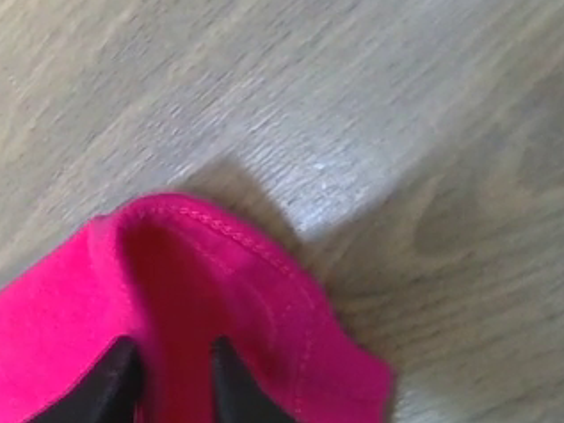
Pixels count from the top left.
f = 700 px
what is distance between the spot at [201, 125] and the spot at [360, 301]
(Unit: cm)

Roughly 5.2 cm in a straight line.

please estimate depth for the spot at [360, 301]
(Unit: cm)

It's about 15.1 cm away.

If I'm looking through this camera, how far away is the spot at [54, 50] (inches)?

6.6 in from the camera.

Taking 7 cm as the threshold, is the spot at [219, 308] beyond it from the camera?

Yes

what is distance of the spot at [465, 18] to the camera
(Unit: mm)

Approximately 134 mm.

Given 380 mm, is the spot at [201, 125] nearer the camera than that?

Yes

